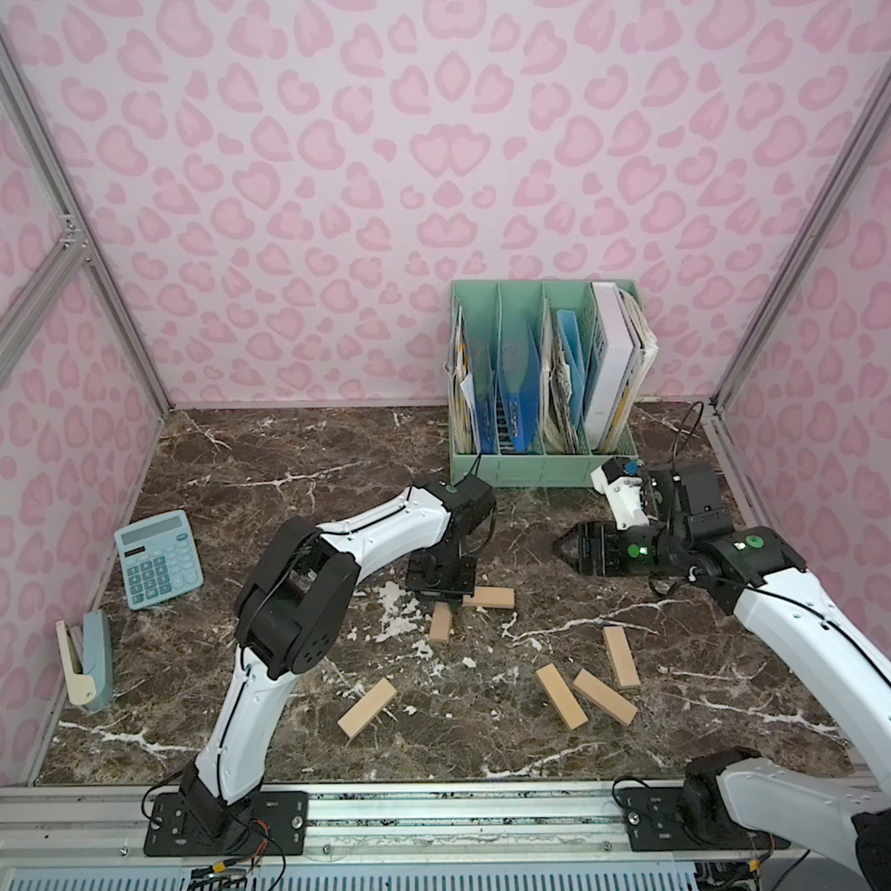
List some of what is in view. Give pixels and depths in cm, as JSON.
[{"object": "wooden block right upright", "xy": [621, 657], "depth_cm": 88.4}, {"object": "wooden block", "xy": [557, 686], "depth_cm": 85.3}, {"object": "wooden block slanted right", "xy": [592, 686], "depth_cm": 85.2}, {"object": "blue plastic folders", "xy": [512, 412], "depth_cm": 118.5}, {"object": "white thick binder", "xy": [609, 416], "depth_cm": 106.3}, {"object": "wooden block", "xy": [379, 694], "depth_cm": 85.1}]
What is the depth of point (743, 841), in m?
0.729
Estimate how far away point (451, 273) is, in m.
1.051
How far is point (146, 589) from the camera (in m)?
0.955
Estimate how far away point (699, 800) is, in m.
0.658
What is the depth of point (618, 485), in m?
0.731
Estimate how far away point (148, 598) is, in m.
0.946
